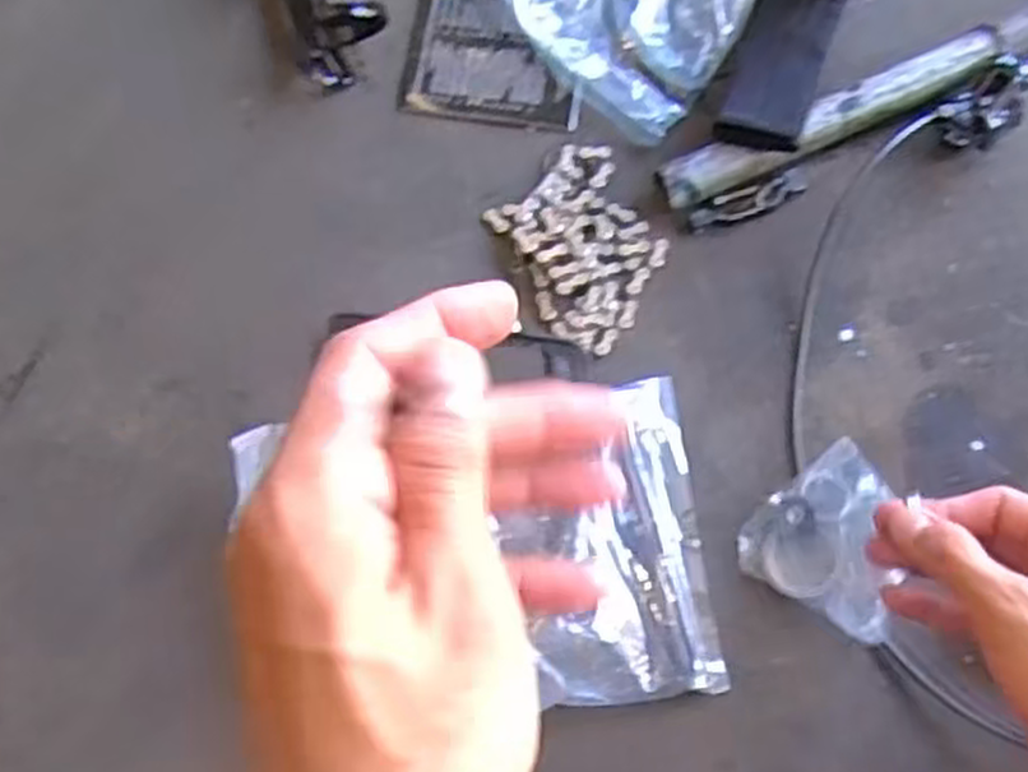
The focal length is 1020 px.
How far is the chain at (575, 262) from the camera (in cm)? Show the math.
Opposite edges: (539, 179), (632, 328)
Real span ≈ 12.2 cm
Span in the image = √((632 − 539)² + (328 − 179)²) = 176 px
Distance from the camera = focal length × real span ÷ span in the image = 1020 × 12.2 ÷ 176 = 70.7 cm
